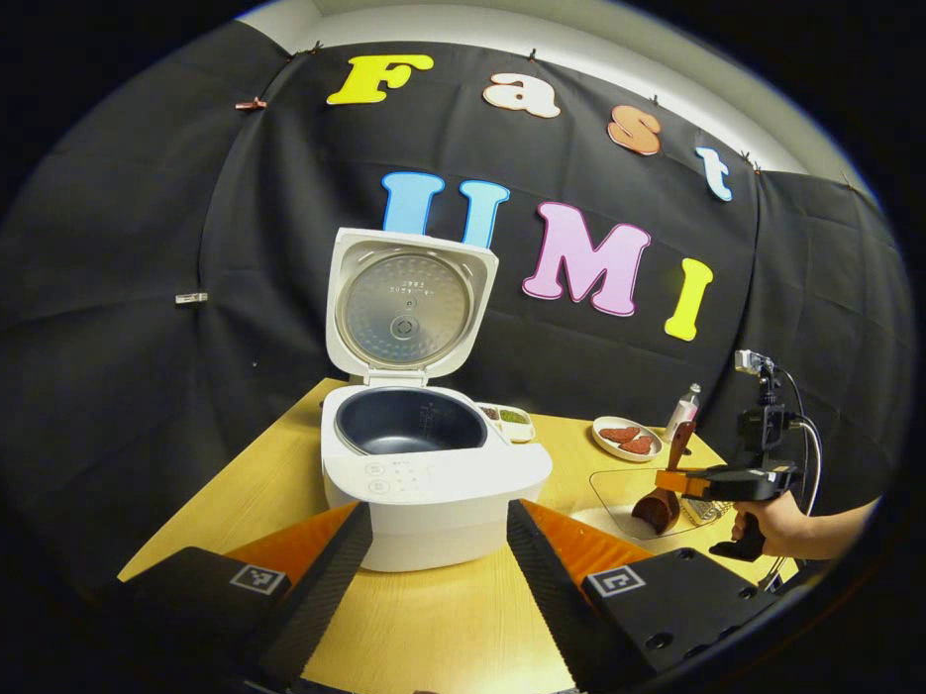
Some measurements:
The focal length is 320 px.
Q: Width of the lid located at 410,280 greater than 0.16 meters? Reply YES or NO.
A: YES.
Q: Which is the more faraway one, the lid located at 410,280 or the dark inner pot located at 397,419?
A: The dark inner pot.
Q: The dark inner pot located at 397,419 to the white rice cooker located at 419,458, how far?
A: 23.7 centimeters.
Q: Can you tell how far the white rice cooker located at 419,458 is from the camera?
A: 28.1 centimeters.
